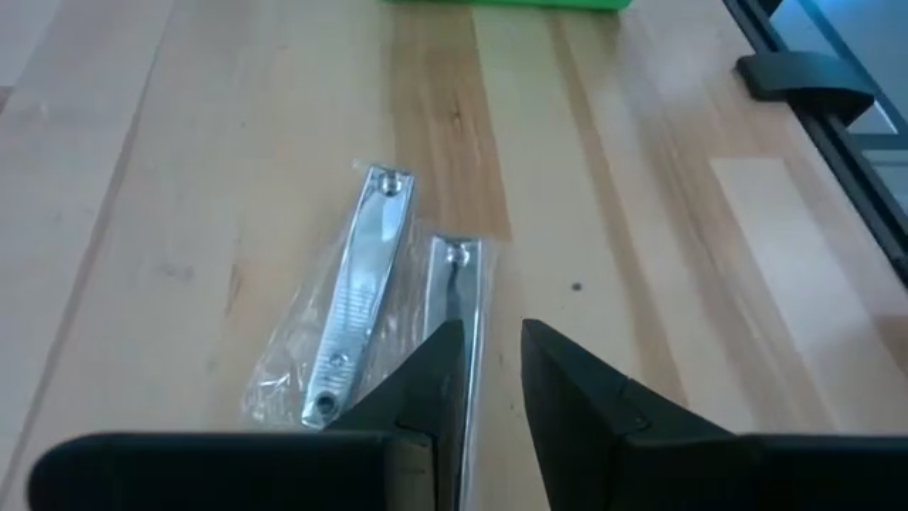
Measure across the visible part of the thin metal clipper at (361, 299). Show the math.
Physical size ≈ 1.4 cm
Edge pixels: (334, 292), (379, 305)
Size in pixels = √((379 - 334)² + (305 - 292)²) = 47 px
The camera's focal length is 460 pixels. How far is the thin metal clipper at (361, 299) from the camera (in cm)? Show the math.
Depth = focal length · physical size / size in pixels = 460 · 1.4 / 47 = 13.7 cm
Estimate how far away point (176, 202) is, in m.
0.151
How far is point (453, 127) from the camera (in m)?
0.181
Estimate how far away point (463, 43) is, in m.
0.207
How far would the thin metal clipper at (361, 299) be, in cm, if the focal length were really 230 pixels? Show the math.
Depth = focal length · physical size / size in pixels = 230 · 1.4 / 47 = 6.9 cm
